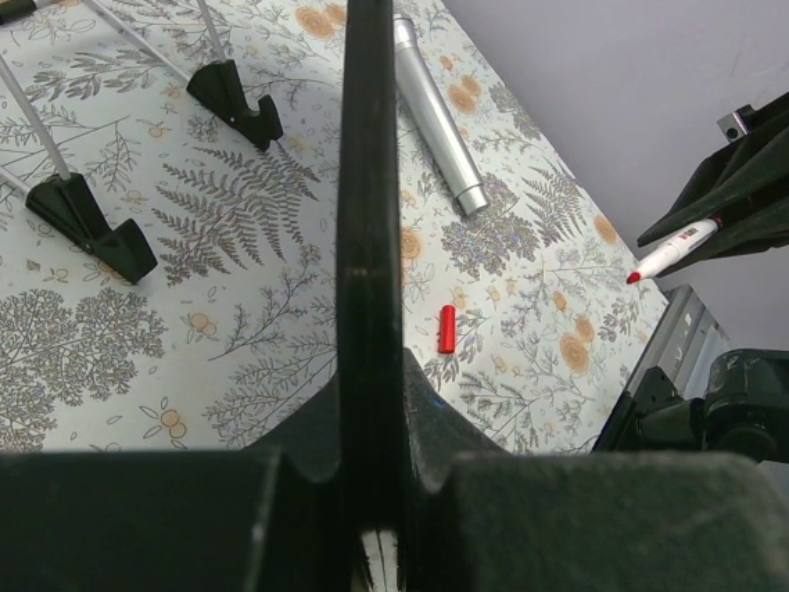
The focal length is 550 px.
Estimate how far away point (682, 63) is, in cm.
60.5
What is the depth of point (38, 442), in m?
0.26
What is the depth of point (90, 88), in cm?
35.2
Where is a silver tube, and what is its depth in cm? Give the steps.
Pixel: (436, 125)
Opposite edges: (417, 122), (447, 108)
Span in pixels = sqrt((447 - 417)^2 + (122 - 108)^2) = 33 px
Physical span: about 3.1 cm
Depth = focal length * physical span / span in pixels = 550 * 3.1 / 33 = 51.7 cm
